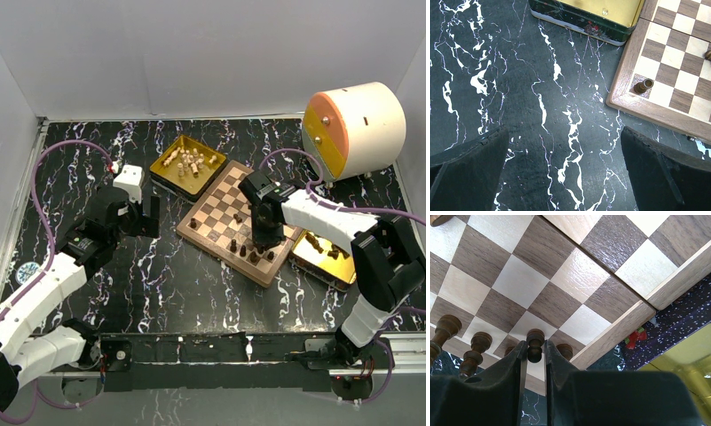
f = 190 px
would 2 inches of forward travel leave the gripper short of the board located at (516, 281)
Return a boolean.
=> False
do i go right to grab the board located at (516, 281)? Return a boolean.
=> False
